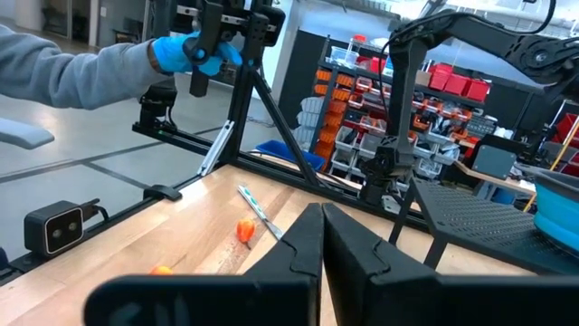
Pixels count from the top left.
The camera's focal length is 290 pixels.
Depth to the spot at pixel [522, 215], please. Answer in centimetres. 47.9 cm.
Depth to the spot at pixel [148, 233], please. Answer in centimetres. 40.8 cm.
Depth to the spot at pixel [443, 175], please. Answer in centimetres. 207.9 cm.
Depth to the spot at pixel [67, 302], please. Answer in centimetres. 28.1 cm.
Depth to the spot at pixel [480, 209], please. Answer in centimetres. 45.1 cm.
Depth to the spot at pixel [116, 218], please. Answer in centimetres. 41.8 cm.
